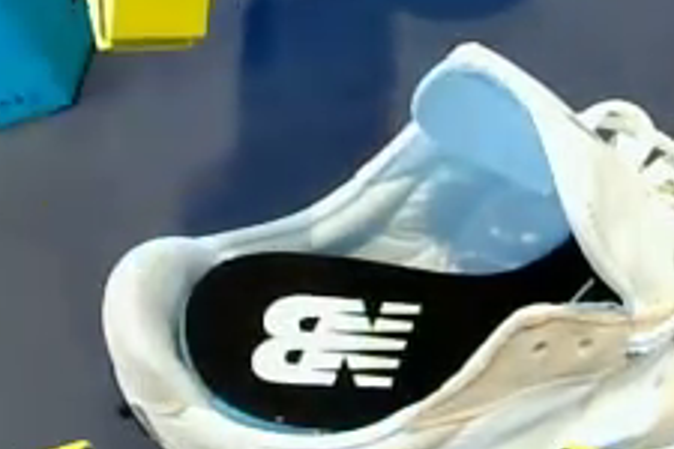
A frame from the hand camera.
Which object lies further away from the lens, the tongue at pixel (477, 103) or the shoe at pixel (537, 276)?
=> The shoe, it's more distant.
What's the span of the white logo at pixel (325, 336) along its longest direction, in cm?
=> I'd put the white logo at pixel (325, 336) at 4.1 cm.
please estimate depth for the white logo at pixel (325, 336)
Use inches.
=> Somewhere near 7.4 in.
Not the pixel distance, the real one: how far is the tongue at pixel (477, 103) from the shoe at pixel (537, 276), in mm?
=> About 70 mm, straight-line.
